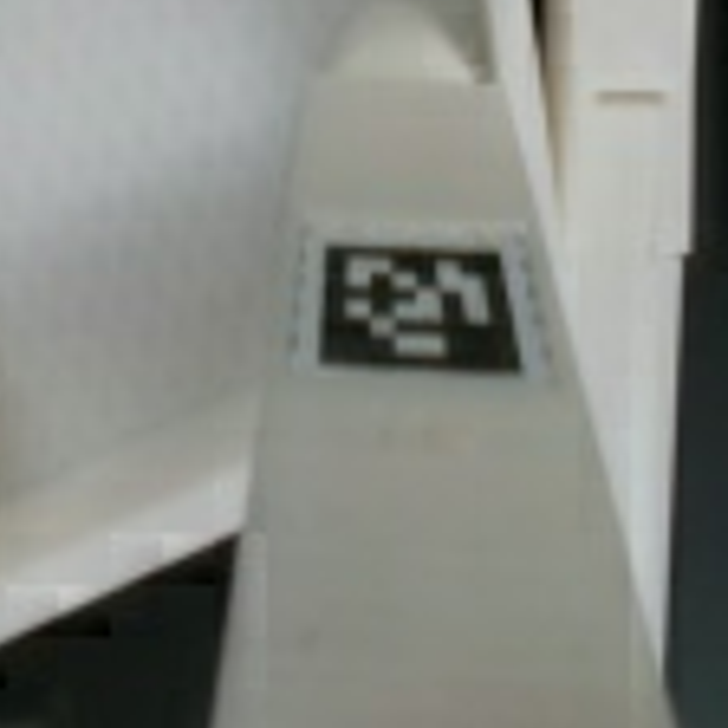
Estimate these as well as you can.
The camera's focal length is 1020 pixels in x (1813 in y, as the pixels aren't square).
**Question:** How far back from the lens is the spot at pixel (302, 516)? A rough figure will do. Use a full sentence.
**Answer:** The spot at pixel (302, 516) is at a depth of 9 cm.

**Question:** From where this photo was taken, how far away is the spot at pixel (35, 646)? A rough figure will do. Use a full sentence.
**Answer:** In this image, the depth of the spot at pixel (35, 646) is roughly 22 cm.

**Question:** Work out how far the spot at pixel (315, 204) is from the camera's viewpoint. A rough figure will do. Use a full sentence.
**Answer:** The z-distance from the camera to the spot at pixel (315, 204) is 13 cm.

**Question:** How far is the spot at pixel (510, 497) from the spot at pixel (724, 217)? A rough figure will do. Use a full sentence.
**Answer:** The straight-line distance between the spot at pixel (510, 497) and the spot at pixel (724, 217) is 14 cm.

